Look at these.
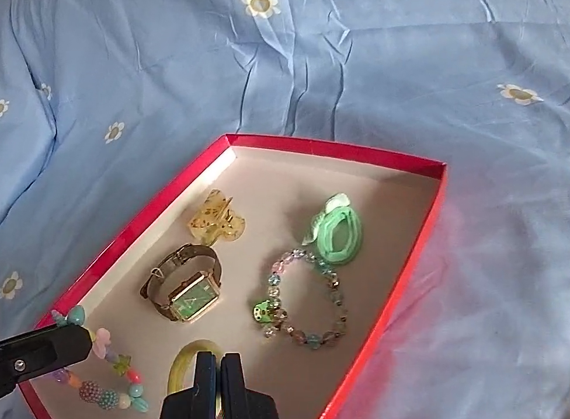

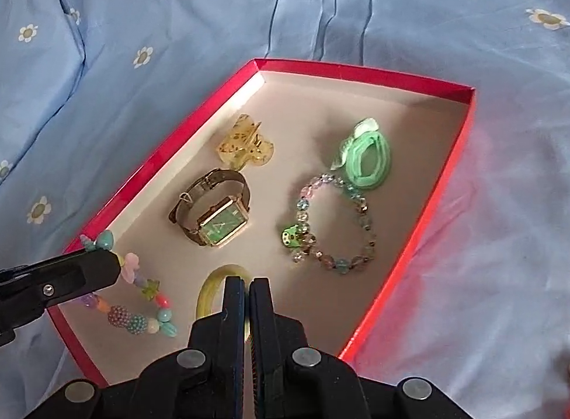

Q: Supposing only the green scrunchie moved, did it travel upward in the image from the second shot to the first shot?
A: No
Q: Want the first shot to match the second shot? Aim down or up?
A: Down
